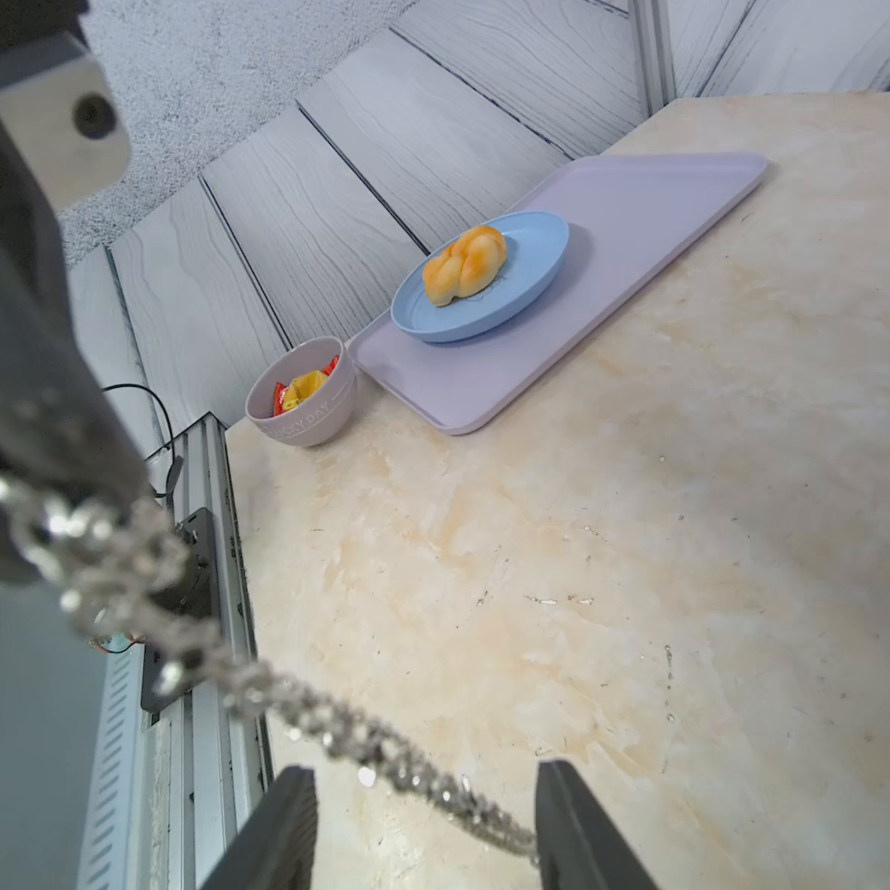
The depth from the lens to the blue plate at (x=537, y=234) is 53.3 cm.
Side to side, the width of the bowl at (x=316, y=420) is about 10.2 cm.
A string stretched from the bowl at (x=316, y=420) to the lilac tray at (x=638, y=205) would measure 37.1 cm.
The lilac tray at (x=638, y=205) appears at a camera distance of 49.9 cm.
